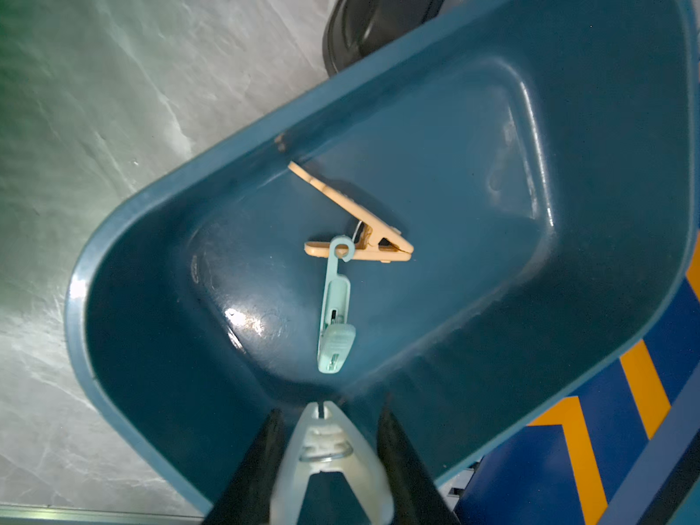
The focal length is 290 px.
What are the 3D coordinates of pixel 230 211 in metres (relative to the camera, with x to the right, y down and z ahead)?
(-0.061, -0.024, 0.144)

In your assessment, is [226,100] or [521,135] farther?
[521,135]

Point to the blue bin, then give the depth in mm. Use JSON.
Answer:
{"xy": [138, 205], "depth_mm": 77}

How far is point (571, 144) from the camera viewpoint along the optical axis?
0.169 meters

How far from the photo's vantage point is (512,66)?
16.3cm

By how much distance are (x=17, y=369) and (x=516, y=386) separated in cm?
25.4

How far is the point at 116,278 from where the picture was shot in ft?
0.303

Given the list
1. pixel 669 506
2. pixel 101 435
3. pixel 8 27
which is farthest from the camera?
pixel 669 506

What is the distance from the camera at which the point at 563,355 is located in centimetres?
16.5

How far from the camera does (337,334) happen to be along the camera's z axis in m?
0.149

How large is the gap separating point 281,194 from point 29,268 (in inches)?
4.73

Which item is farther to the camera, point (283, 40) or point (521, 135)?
point (521, 135)

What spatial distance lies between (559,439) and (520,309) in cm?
16.2

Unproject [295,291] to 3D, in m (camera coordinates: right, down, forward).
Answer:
(-0.031, 0.015, 0.165)

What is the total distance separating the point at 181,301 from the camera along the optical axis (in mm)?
144

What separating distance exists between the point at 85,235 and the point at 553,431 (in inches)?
14.75

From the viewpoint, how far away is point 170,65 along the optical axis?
4.85 inches

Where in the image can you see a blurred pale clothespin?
(330,453)

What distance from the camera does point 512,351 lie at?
0.177 meters
